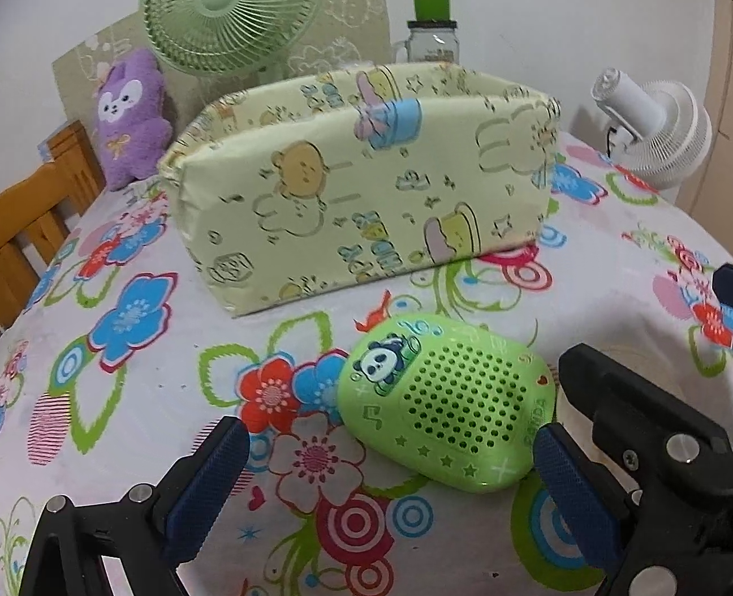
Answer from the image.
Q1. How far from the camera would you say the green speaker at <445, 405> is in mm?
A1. The image puts the green speaker at <445, 405> at a depth of 130mm.

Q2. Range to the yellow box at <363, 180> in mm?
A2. From where the picture was taken, the yellow box at <363, 180> is about 145mm away.

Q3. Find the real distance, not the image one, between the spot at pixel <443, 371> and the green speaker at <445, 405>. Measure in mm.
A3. The real-world distance between the spot at pixel <443, 371> and the green speaker at <445, 405> is approximately 16mm.

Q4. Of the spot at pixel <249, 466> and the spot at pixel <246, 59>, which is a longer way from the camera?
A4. As for the spot at pixel <249, 466> and the spot at pixel <246, 59>, the farther away is the spot at pixel <246, 59>.

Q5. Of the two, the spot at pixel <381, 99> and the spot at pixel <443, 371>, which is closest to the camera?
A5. Of the spot at pixel <381, 99> and the spot at pixel <443, 371>, the one in front from the camera's view is the spot at pixel <443, 371>.

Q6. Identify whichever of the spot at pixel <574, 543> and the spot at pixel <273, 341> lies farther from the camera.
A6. Of the spot at pixel <574, 543> and the spot at pixel <273, 341>, the more distant from the viewpoint is the spot at pixel <273, 341>.

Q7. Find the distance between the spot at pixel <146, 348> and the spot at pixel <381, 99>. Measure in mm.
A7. In the real scene, the spot at pixel <146, 348> and the spot at pixel <381, 99> are separated by 251mm, point to point.

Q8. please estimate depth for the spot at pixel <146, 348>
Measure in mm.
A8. Along the camera's viewing axis, the spot at pixel <146, 348> is 185mm out.

